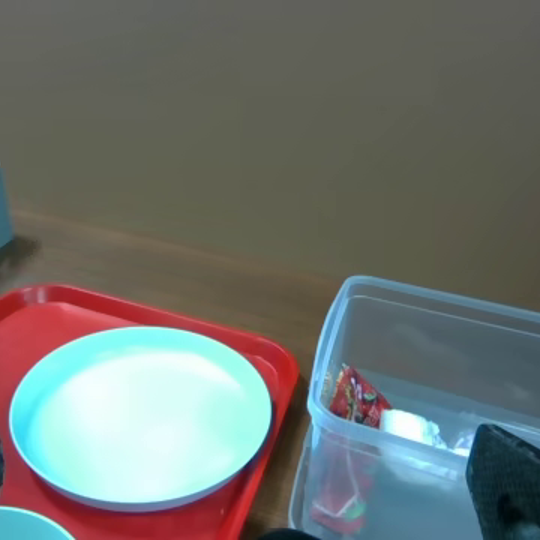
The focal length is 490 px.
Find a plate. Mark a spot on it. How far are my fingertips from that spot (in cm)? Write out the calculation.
Where the fingertips would meet: at (234, 447), depth ≈ 9.5 cm
Plate: at (141, 410), depth ≈ 36.8 cm
Forward = object depth - fingertip depth = 36.8 - 9.5 = 27.3 cm
Right of the fingertips ≈ -7.1 cm
Down from the fingertips ≈ 7.3 cm
Straight-line distance = sqrt(forward^2 + right^2 + down^2) = sqrt(27.3^2 + (-7.1)^2 + 7.3^2) = 29.1 cm
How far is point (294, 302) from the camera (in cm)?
55.7
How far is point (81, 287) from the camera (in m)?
0.544
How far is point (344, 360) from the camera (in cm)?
40.7
